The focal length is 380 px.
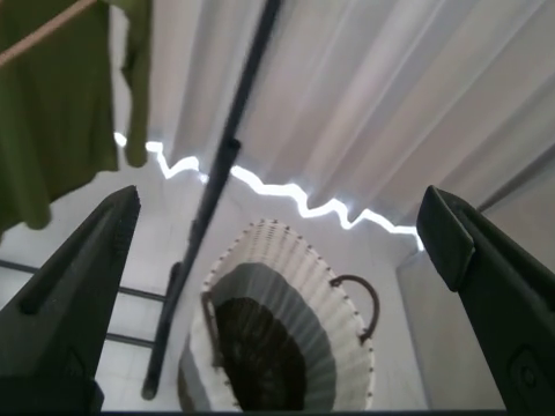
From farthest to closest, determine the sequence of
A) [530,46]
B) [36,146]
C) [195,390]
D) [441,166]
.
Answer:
[441,166], [530,46], [195,390], [36,146]

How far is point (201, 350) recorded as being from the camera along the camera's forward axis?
716 millimetres

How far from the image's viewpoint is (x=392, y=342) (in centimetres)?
136.3

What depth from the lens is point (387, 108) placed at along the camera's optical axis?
1251 mm

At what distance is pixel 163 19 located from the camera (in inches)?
42.67

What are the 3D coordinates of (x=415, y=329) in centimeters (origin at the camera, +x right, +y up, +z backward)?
(49.7, -44.1, -139.3)

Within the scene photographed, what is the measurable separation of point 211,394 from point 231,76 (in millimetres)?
924

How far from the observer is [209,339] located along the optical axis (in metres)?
0.679

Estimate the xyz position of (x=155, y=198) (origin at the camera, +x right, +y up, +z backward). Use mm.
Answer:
(-446, 37, -1347)

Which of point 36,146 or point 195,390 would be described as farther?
point 195,390

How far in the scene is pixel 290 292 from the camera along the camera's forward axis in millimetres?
970

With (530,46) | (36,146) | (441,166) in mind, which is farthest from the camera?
(441,166)

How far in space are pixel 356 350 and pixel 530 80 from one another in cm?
95.9

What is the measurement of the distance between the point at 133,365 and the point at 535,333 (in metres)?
1.052

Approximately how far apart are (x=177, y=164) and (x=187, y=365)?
33.42 inches

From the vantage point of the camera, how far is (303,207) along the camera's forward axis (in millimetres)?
1587

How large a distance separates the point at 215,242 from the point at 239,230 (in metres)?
0.114

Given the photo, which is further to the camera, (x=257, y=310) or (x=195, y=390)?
(x=257, y=310)

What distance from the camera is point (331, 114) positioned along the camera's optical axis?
1.304 m

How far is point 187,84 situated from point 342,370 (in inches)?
37.61

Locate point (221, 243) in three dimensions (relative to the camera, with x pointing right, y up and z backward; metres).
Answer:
(-0.203, -0.125, -1.340)

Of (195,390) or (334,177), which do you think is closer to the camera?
(195,390)

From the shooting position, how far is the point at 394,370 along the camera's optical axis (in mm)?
1295
